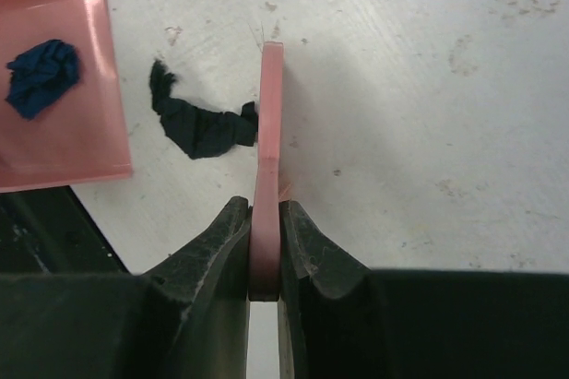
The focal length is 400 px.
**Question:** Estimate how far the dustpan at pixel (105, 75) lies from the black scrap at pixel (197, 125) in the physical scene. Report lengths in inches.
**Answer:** 3.3 inches

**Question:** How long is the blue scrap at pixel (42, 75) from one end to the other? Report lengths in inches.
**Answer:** 2.7 inches

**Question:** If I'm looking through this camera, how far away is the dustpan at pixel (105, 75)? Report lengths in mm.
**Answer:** 305 millimeters

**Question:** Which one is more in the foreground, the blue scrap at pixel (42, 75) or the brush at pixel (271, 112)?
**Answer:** The brush

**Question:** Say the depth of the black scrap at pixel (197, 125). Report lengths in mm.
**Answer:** 294 millimeters

